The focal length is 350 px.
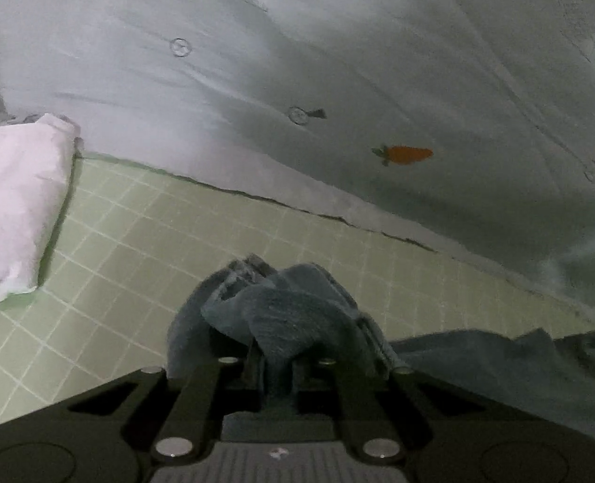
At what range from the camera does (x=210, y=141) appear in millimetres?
447

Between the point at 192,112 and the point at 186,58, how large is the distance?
74 millimetres

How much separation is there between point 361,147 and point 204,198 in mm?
203

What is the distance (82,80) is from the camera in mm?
391

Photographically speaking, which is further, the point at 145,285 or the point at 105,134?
the point at 105,134

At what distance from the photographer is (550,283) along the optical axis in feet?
1.681

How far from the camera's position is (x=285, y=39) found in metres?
0.348

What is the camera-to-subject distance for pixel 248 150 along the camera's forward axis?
447 millimetres

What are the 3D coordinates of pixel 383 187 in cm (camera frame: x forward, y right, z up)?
(44.5, 11.1, 7.0)

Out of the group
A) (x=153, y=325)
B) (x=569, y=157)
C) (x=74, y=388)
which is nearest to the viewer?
(x=74, y=388)

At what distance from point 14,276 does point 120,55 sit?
30.8 centimetres

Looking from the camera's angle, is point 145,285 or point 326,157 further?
point 326,157

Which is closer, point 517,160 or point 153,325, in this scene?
point 153,325

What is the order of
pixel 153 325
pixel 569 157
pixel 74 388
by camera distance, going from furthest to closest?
pixel 569 157 > pixel 153 325 > pixel 74 388

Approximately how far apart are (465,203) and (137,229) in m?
0.423

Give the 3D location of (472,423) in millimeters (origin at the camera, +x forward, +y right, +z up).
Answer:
(61, 38, -38)

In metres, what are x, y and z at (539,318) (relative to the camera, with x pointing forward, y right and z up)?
(0.456, 0.387, -0.117)

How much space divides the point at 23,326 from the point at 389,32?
478 mm

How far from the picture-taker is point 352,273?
411mm

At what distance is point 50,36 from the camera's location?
34.5 centimetres

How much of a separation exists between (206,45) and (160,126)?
0.429 ft

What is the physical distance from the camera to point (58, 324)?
271 millimetres

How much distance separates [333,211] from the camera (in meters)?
0.462
